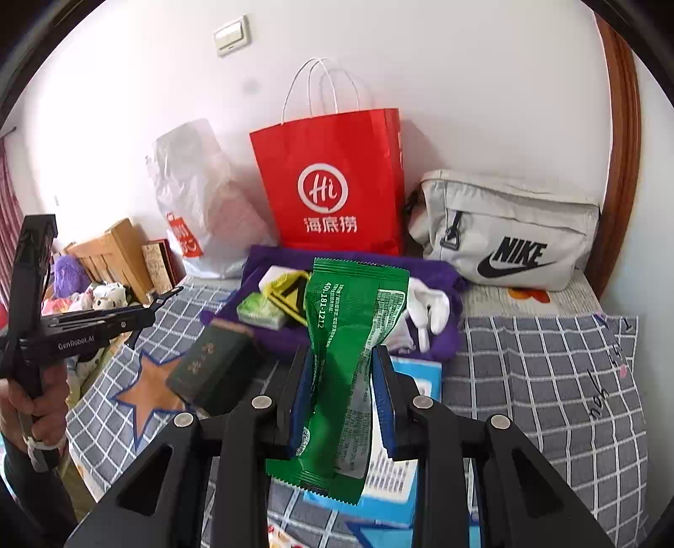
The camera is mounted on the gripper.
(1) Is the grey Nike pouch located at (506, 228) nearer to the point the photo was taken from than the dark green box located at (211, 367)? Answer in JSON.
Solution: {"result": false}
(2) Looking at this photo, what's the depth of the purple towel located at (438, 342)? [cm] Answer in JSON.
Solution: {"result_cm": 29.3}
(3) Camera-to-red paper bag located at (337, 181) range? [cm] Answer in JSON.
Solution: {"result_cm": 38.1}
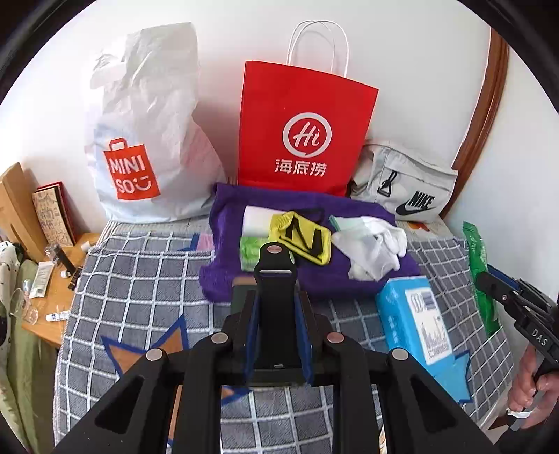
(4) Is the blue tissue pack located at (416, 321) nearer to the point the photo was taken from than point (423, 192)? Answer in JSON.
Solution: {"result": true}
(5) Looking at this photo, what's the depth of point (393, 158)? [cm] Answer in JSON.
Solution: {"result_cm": 39.0}
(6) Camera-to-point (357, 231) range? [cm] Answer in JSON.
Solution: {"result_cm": 37.8}
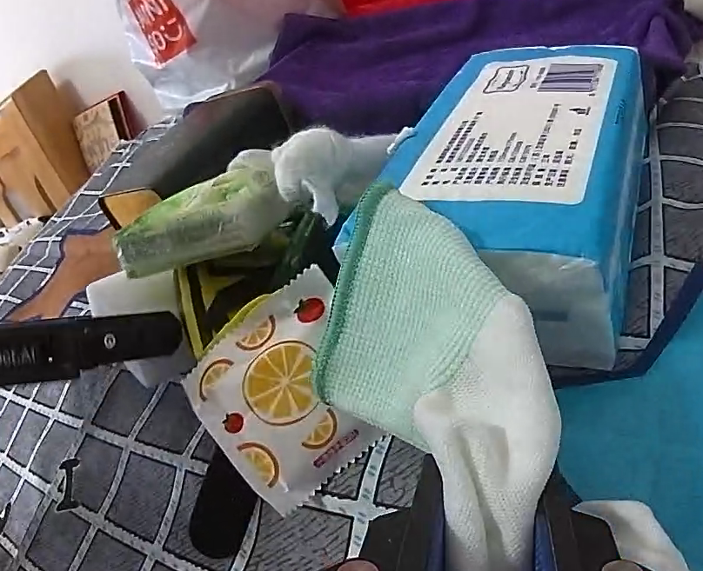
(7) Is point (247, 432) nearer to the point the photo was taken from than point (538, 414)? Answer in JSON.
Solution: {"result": false}
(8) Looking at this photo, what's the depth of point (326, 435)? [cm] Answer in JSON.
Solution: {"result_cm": 17.4}
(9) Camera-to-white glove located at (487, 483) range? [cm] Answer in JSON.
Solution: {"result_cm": 9.7}
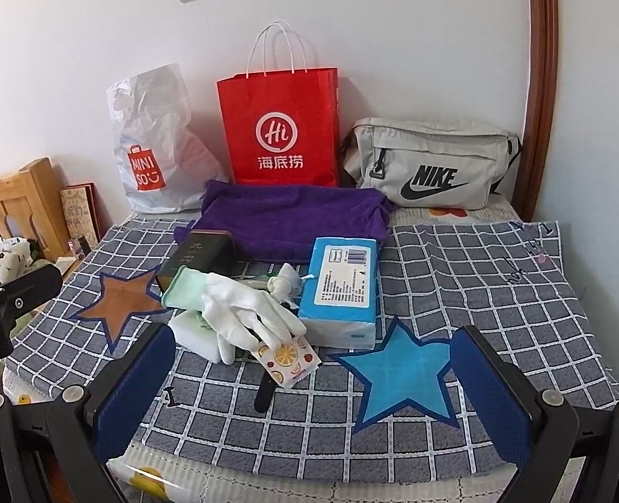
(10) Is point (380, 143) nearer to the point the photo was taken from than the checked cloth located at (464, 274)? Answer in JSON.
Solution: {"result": false}
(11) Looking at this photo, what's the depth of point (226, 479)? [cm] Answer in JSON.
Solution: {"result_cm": 25.7}
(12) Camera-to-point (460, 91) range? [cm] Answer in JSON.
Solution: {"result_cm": 62.7}
